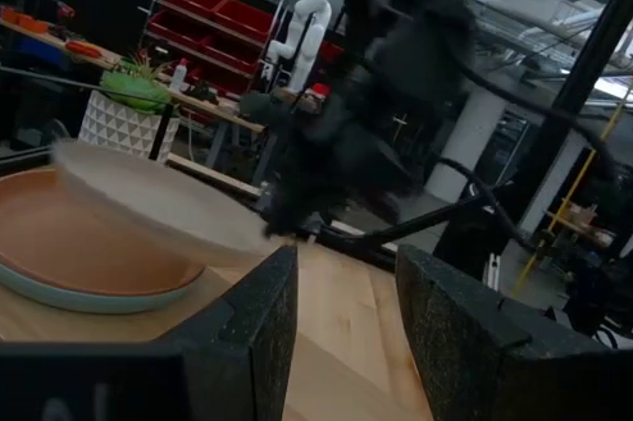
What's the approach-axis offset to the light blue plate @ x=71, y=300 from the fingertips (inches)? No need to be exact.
around 6 in

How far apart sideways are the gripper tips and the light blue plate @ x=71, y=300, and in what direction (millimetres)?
left 181 mm

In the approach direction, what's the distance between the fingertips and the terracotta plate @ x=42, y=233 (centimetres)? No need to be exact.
around 23 cm

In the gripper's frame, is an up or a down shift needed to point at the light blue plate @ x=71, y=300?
down

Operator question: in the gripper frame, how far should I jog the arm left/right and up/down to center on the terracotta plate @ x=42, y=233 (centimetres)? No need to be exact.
left 25 cm, then down 10 cm

